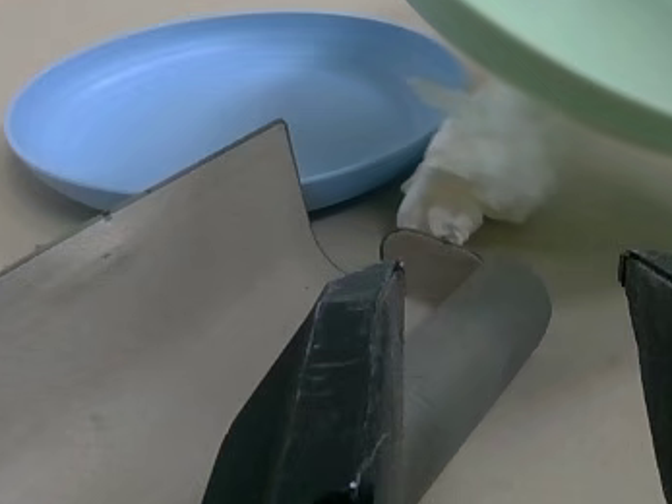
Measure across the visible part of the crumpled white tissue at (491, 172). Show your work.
Physical size ≈ 4.6 cm
Edges: (431, 144), (547, 198)
Size in pixels = √((547 - 431)² + (198 - 144)²) = 128 px
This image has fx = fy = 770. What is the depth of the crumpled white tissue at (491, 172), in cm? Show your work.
Depth = focal length × physical size / size in pixels = 770 × 4.6 / 128 = 27.7 cm
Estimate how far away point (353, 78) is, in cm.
38.5
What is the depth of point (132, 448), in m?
0.188
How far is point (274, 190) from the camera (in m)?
0.222
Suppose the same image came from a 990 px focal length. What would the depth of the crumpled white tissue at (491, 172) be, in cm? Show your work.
Depth = focal length × physical size / size in pixels = 990 × 4.6 / 128 = 35.6 cm
